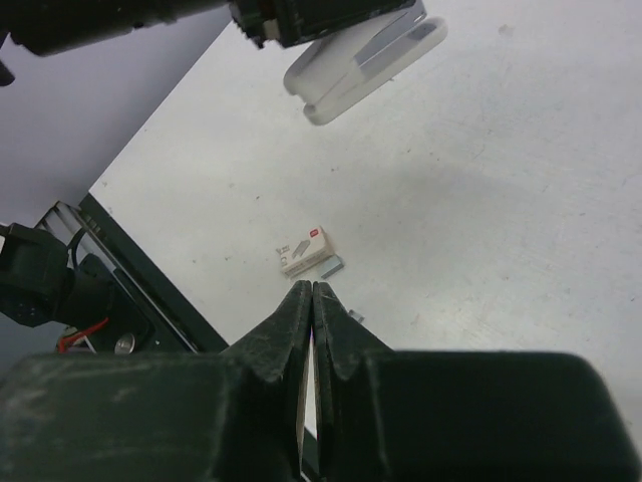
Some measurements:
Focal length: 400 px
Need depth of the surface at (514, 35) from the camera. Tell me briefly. Approximately 410mm.
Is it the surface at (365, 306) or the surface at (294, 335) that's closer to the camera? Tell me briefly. Looks like the surface at (294, 335).
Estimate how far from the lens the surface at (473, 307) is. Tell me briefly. Somewhere near 310mm.
